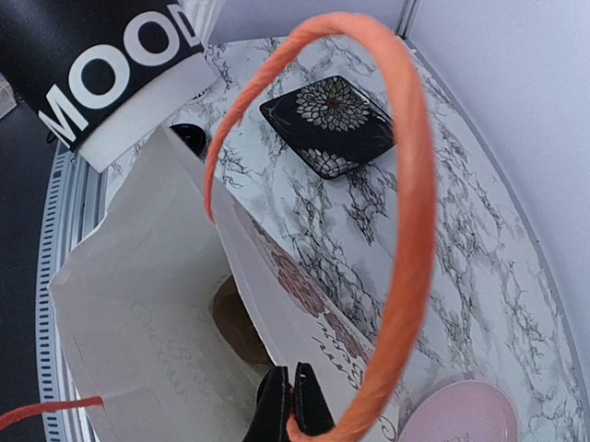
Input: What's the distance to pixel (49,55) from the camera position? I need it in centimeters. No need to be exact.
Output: 7 cm or so.
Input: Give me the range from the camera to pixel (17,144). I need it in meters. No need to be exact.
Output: Pixel (17,144) sits about 0.50 m away.
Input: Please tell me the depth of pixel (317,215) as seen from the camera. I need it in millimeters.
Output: 457 mm.
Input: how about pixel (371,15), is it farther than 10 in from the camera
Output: Yes.
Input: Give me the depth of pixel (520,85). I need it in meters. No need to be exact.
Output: It's 0.45 m away.
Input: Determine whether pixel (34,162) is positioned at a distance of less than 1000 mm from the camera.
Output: Yes.
